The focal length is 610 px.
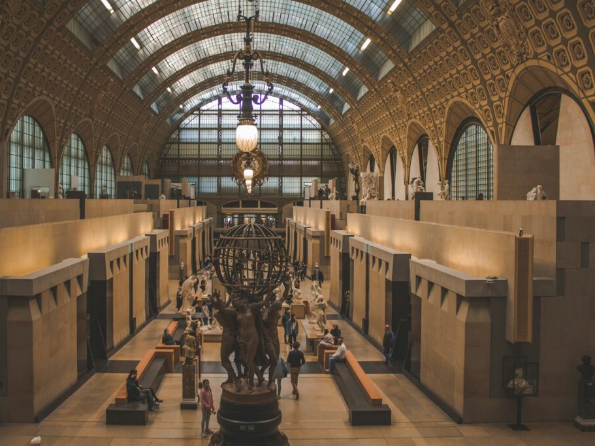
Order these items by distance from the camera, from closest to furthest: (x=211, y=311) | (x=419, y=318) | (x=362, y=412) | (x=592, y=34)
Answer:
(x=362, y=412) < (x=419, y=318) < (x=592, y=34) < (x=211, y=311)

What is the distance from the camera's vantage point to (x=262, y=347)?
33.9ft

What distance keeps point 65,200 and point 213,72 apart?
46.5m

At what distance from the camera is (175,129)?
6861cm

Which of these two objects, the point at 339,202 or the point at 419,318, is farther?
the point at 339,202

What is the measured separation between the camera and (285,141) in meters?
70.1

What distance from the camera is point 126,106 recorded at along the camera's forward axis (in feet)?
157

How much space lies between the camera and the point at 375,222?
912 inches

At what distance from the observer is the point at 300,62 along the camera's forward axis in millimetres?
53784

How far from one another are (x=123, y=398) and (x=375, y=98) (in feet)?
122

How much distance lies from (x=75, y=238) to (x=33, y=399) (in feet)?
19.8

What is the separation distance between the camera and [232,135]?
226ft

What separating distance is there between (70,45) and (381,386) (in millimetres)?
25220

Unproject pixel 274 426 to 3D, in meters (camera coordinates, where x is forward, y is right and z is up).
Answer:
(9.98, -0.38, -3.34)

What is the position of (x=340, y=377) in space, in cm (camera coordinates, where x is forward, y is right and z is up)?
(1495, 106, -379)

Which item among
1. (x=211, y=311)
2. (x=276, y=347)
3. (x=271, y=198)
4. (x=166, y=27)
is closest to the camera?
(x=276, y=347)

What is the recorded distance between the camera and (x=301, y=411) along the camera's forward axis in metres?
13.3

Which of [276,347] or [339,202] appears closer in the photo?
[276,347]

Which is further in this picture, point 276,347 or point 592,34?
point 592,34

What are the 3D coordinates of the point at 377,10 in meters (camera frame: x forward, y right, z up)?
(35.59, 4.71, 12.43)

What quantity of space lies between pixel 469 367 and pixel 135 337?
12.9 metres

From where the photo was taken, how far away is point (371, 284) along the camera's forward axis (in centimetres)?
2072

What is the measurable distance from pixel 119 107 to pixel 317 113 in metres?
28.0
